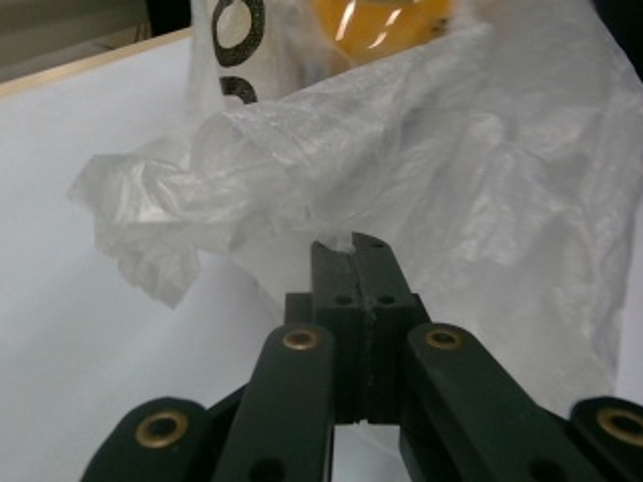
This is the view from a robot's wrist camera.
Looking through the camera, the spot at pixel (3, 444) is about 164 millimeters away.
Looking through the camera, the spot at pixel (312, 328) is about 76 millimeters away.
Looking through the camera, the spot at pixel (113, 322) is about 208 millimeters away.
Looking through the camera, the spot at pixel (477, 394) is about 60 millimeters away.
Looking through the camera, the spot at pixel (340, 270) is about 102 millimeters away.
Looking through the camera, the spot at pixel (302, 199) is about 143 millimeters away.
